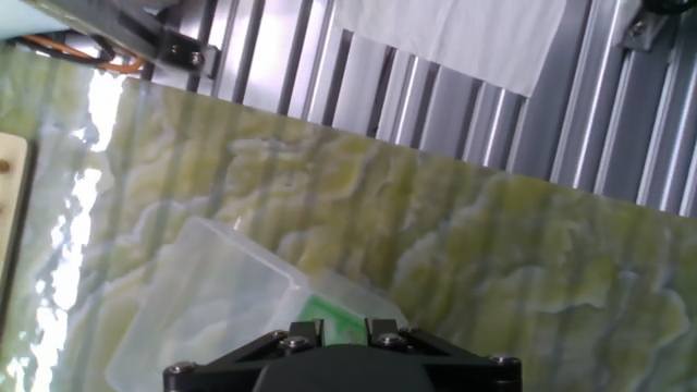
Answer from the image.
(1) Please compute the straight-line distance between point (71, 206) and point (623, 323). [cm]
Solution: ~48.9 cm
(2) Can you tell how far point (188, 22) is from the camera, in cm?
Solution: ~42.8 cm
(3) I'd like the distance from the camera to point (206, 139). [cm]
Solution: ~42.6 cm
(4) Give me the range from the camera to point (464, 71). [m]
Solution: ~0.431 m
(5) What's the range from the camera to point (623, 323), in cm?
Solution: ~43.2 cm
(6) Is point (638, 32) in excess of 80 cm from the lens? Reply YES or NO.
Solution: NO
